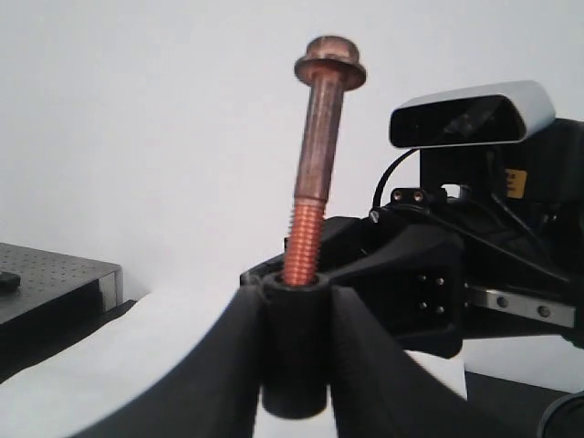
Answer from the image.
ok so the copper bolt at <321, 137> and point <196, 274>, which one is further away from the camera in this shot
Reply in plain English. Depth comparison of the copper bolt at <321, 137> and point <196, 274>: the farther is point <196, 274>.
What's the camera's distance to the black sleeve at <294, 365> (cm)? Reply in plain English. The black sleeve at <294, 365> sits 10.3 cm from the camera.
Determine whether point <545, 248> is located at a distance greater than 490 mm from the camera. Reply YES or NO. NO
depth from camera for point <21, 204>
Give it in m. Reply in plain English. The distance between the lens and point <21, 204> is 0.886 m.
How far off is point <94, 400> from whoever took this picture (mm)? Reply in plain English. The estimated depth of point <94, 400> from the camera is 569 mm.
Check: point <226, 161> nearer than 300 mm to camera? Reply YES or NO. NO
